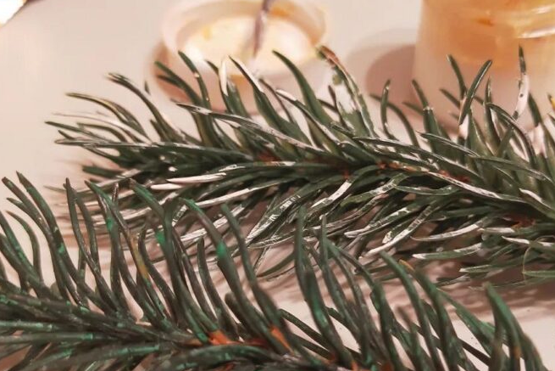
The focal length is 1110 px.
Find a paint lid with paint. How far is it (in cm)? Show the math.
Position in the image: (233, 35)
Endpoints: (162, 31), (323, 39)
Span in pixels = sqrt((323 - 162)**2 + (39 - 31)**2) = 161 px
Real span ~ 4.0 cm
Depth = focal length * real span / span in pixels = 1110 * 4.0 / 161 = 27.6 cm
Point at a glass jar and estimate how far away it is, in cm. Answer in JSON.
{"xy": [502, 2], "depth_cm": 23.1}
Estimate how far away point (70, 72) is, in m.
0.269
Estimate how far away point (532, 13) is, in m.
0.231
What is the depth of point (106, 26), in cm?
28.5
